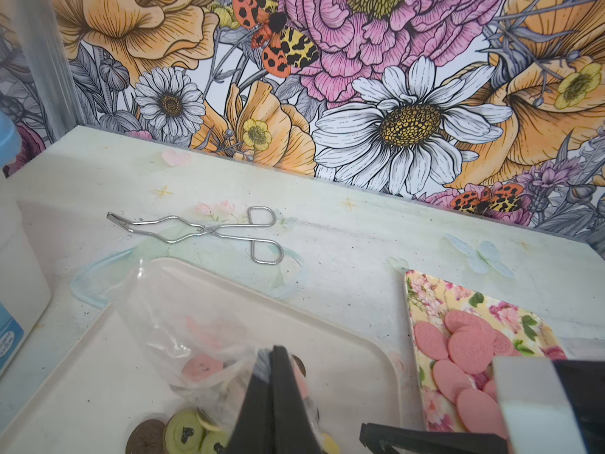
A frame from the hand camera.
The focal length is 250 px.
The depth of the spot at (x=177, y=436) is 0.203 meters.
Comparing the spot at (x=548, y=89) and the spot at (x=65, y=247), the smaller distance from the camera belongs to the spot at (x=65, y=247).
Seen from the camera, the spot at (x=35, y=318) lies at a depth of 0.216 meters.
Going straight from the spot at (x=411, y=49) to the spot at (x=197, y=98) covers 0.366 meters.
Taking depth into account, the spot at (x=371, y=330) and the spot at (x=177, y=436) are 0.230 meters apart.
